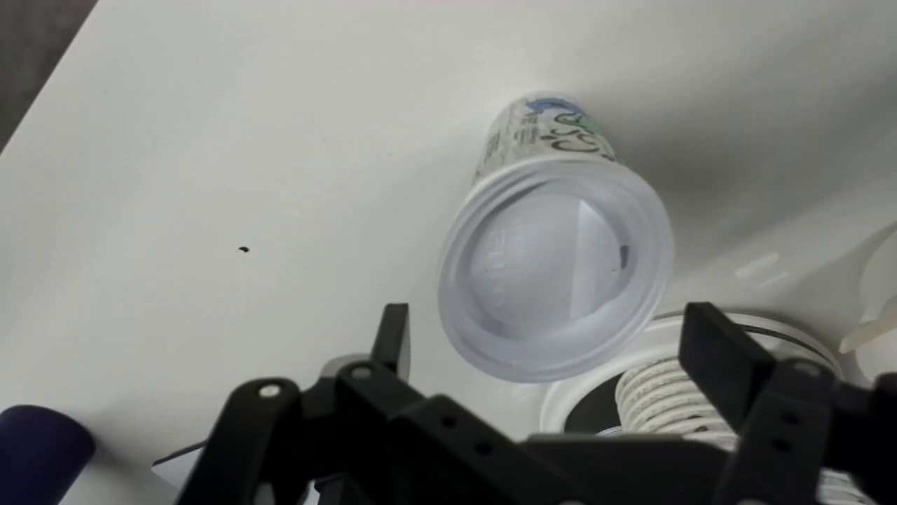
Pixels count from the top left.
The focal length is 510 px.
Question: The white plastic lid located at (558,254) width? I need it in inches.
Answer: 3.5 inches

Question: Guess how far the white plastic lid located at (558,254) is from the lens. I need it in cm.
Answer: 19.9 centimeters

